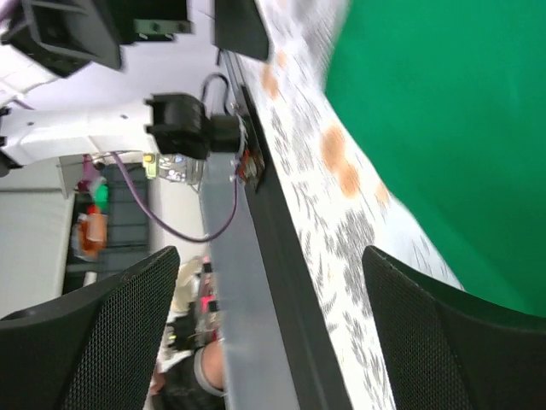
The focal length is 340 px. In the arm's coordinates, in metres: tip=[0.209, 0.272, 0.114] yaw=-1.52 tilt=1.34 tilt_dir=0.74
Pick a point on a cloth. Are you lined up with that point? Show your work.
Cloth: pixel (344, 211)
Going straight down, the gripper lands at: (447, 241)
Offset right in the picture ≈ -0.108 m
Offset up in the picture ≈ 0.014 m
Picture right, in the arm's axes = (cos(yaw), sin(yaw)) = (cos(-1.52), sin(-1.52)) = (0.051, -0.999)
Picture up, in the arm's axes = (-sin(yaw), cos(yaw)) = (0.999, 0.051)
Move = offset right × picture right + offset up × picture up = -0.108 × (0.051, -0.999) + 0.014 × (0.999, 0.051) = (0.008, 0.109) m
Goal = tip + move = (0.209, 0.272) + (0.008, 0.109) = (0.217, 0.381) m
Distance to move = √(0.008² + 0.109²) = 0.109 m
Lined up (within 0.02 m)? 0.109 ≥ 0.02, so no
